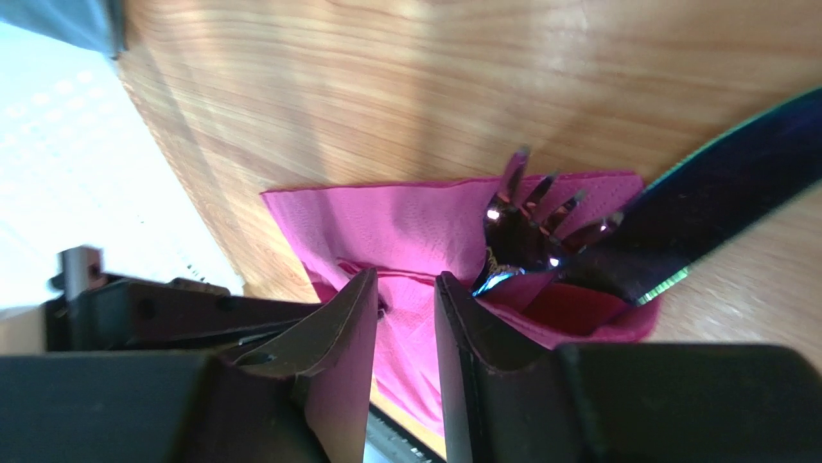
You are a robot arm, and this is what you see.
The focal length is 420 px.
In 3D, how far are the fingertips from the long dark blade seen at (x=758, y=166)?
10.3 centimetres
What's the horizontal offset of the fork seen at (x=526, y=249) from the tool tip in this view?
3.6 centimetres to the right
